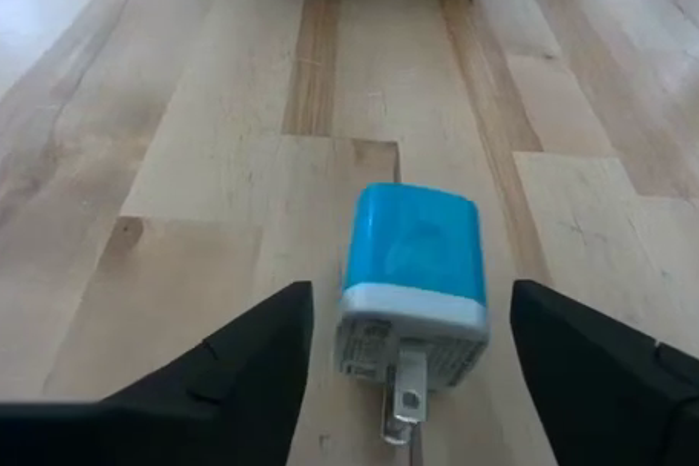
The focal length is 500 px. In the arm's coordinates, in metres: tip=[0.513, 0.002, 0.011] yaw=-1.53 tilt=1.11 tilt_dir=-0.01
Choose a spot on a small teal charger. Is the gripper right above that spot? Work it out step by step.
Small teal charger: at (410, 299)
Going straight down, the gripper lands at: (416, 298)
Gap right in the picture ≈ -0.003 m
Gap up in the picture ≈ -0.005 m
Picture right, in the arm's axes = (cos(yaw), sin(yaw)) = (cos(-1.53), sin(-1.53)) = (0.041, -0.999)
Picture up, in the arm's axes = (-sin(yaw), cos(yaw)) = (0.999, 0.041)
Move = gap right × picture right + gap up × picture up = -0.003 × (0.041, -0.999) + (-0.005) × (0.999, 0.041) = (-0.005, 0.003) m
New position = tip + move = (0.513, 0.002) + (-0.005, 0.003) = (0.508, 0.005) m
Length of the move = √((-0.005)² + 0.003²) = 0.006 m
Lined up (within 0.02 m)? 0.006 < 0.02, so yes
